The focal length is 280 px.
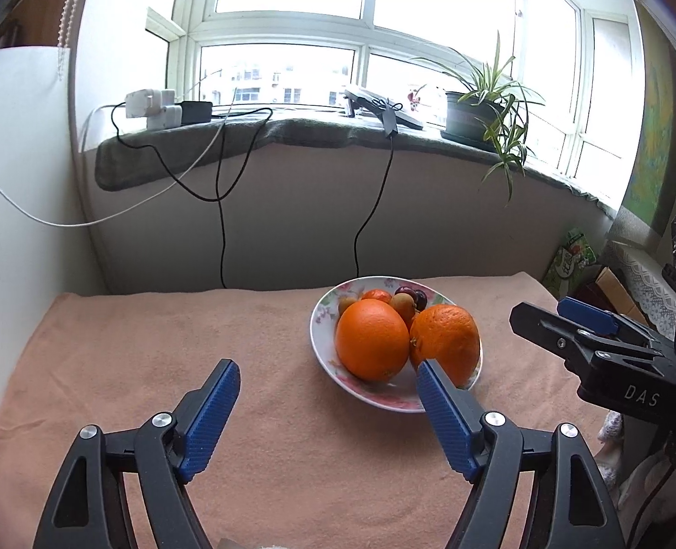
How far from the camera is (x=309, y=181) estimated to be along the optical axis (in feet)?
1.372

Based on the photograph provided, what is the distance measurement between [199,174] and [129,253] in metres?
0.202

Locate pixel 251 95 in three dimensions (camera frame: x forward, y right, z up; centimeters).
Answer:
(95.2, -34.7, 74.7)

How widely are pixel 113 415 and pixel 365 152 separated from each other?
47.2 cm

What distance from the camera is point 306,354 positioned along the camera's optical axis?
267mm

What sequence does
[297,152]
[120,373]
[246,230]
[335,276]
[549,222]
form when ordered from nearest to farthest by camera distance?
1. [120,373]
2. [297,152]
3. [246,230]
4. [335,276]
5. [549,222]

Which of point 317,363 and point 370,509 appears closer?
point 370,509

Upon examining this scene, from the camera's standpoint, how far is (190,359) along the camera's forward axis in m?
0.239

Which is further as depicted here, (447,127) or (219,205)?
(447,127)

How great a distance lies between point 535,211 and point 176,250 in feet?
2.639

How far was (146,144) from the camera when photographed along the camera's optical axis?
316 mm

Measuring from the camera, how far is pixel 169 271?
1.434 ft

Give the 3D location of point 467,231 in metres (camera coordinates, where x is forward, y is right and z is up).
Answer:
(0.555, 0.279, 0.095)

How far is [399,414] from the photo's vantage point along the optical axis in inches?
8.72

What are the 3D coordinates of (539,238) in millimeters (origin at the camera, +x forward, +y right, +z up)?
(637, 565, 108)

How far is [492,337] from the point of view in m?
0.311

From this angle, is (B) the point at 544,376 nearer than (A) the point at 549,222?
Yes

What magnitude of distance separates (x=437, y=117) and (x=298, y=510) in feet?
4.516

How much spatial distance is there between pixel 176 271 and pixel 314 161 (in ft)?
0.991

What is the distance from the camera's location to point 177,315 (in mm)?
282

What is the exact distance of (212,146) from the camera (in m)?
0.346

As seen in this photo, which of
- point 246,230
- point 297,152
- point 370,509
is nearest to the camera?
point 370,509

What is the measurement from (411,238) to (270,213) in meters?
0.269
